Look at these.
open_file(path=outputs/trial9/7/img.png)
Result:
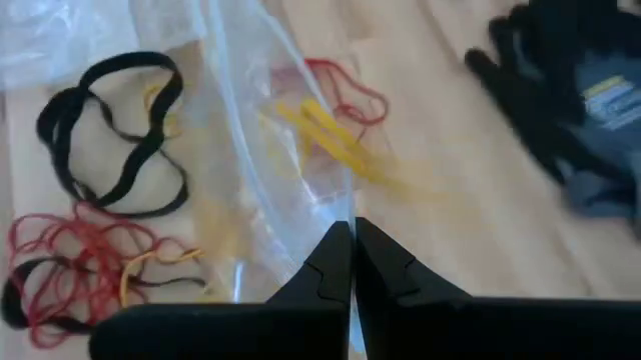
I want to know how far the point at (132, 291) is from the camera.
Depth: 23.7 cm.

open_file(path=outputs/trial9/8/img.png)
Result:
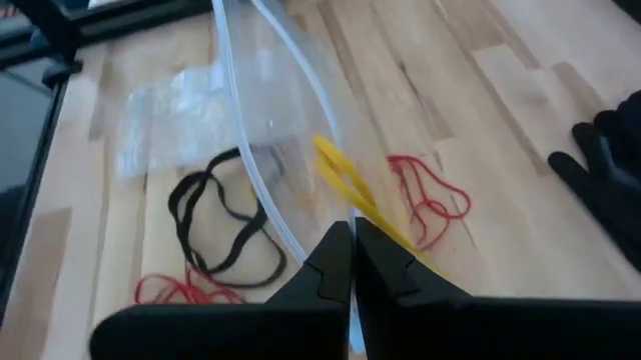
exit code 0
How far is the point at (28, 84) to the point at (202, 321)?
Around 64.3 cm.

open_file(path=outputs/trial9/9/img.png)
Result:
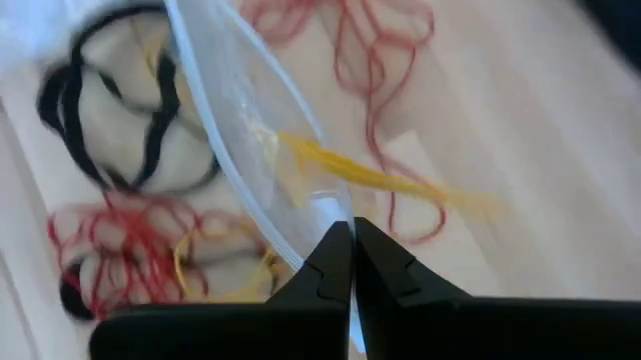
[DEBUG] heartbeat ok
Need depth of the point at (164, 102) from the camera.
The depth is 23.3 cm.

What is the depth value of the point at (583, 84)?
It's about 21.4 cm away.

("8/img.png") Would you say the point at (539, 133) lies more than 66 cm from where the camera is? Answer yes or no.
no

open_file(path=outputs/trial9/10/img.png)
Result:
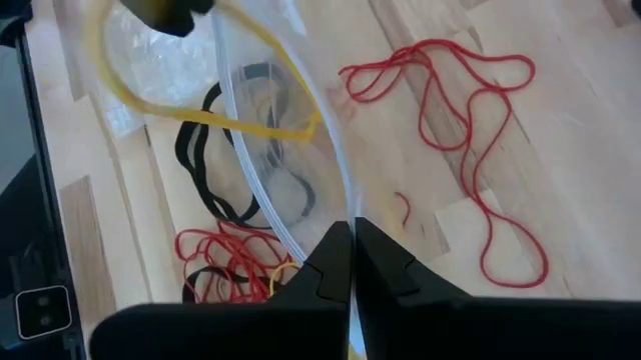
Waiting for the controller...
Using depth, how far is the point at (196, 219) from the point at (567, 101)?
Estimated: 31.3 cm.

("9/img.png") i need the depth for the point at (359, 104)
The point at (359, 104) sits about 22.7 cm away.

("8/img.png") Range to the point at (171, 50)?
Roughly 47.3 cm from the viewpoint.

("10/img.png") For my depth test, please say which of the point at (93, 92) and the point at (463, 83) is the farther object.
The point at (93, 92) is deeper.

